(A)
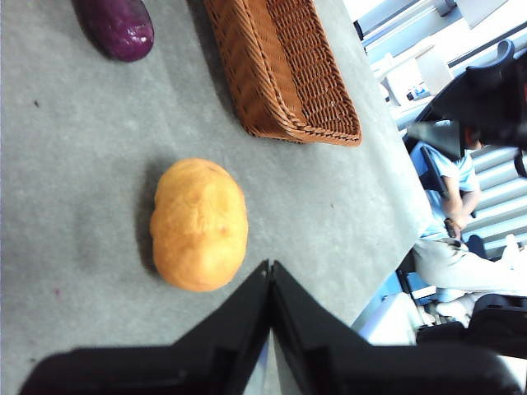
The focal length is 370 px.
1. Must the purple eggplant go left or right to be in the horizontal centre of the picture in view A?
right
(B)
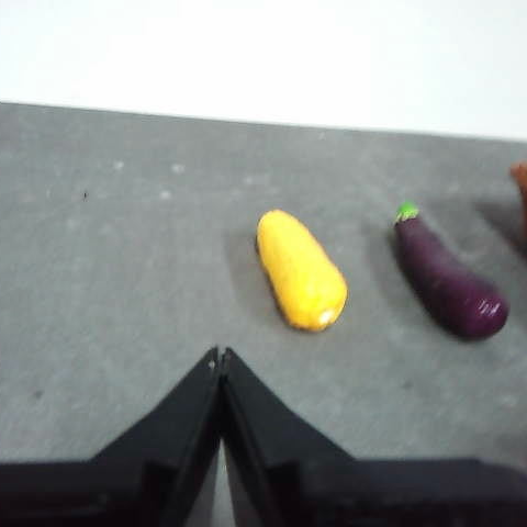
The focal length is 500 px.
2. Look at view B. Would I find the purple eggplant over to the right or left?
right
